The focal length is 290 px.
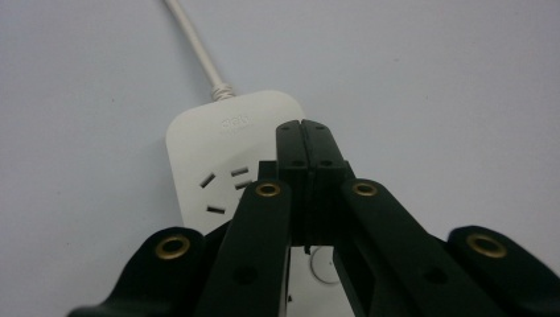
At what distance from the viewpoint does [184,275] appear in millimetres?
55

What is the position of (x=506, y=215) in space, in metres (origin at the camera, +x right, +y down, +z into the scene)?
(0.129, 0.033, 0.162)

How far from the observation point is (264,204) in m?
0.07

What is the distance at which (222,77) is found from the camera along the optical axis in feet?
0.64

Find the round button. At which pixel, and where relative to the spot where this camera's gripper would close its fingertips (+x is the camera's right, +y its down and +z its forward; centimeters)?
(322,263), offset (1.3, 4.8, 1.0)

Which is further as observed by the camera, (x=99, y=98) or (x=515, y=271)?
(x=99, y=98)

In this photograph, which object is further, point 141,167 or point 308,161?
point 141,167

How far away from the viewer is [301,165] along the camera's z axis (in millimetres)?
85

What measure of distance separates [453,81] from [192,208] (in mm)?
195

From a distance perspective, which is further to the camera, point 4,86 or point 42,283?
point 4,86

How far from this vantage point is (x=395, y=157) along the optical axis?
17.4 cm

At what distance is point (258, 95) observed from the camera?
0.495 feet

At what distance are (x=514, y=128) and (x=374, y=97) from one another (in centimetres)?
9.4

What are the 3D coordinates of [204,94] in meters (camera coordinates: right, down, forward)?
(-0.049, -0.042, 0.185)

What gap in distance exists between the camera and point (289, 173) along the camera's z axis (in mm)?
82

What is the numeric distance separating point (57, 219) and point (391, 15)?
0.867ft

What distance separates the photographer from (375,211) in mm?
68

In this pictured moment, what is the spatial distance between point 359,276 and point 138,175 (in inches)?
5.31
